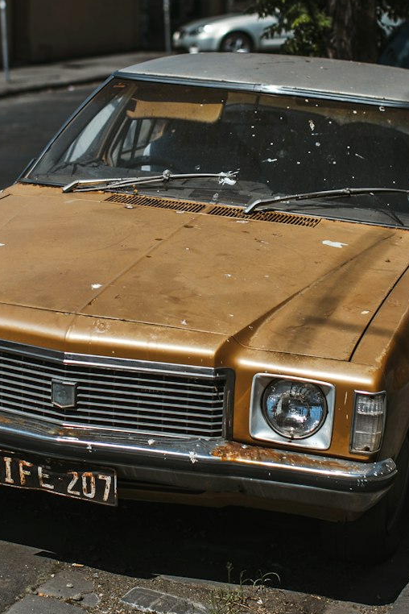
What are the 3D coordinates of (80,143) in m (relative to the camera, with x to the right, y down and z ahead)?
(-0.53, -0.70, 5.85)

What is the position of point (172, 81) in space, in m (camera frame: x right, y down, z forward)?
(-0.14, -0.98, 5.90)

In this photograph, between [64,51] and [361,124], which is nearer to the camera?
[361,124]

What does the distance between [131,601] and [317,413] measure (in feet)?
2.97

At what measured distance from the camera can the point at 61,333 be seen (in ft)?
13.8

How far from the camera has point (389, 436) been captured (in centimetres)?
422

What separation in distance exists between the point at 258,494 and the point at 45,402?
722 mm

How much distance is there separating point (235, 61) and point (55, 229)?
1568 millimetres

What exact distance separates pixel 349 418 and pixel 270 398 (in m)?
0.24

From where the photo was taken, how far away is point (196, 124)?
5707 mm

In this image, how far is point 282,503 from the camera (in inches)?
167

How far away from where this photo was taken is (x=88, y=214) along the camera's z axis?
523cm

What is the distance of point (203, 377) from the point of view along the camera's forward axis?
4.11m

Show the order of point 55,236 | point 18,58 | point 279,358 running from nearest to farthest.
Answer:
point 279,358 < point 55,236 < point 18,58

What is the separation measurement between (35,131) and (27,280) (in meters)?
12.9

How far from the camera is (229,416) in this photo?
4.17 meters

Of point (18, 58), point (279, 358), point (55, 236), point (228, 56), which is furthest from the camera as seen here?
point (18, 58)

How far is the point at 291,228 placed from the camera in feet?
16.8

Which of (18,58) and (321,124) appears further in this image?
(18,58)

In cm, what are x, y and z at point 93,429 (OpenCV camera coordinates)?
(-34, 38, 424)

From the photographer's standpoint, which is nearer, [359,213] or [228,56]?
[359,213]

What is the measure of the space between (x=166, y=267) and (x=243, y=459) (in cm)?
81

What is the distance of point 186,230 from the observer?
5012 mm
